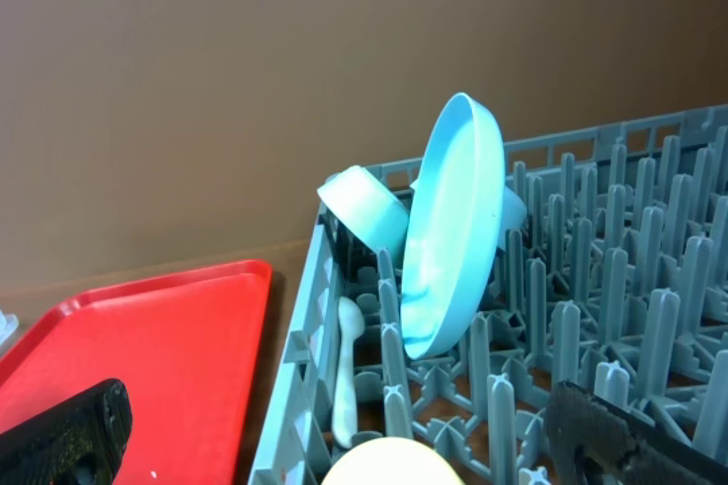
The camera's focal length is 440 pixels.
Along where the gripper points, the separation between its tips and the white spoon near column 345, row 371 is 18.0 centimeters.
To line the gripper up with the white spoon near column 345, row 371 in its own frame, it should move 0.4 centimeters right and 14.8 centimeters down.
